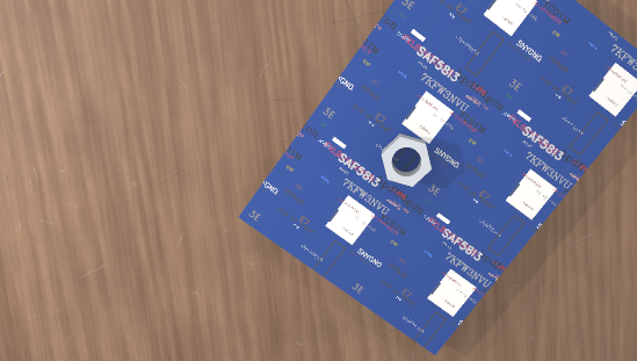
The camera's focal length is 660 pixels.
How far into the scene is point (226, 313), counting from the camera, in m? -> 0.429 metres.
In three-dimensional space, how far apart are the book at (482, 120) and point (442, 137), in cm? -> 2.5 centimetres.
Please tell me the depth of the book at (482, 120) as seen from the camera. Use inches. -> 14.7 inches.
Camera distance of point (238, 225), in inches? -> 16.4 inches.
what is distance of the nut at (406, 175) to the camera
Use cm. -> 37.2 centimetres.
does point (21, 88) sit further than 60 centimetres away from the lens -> No.
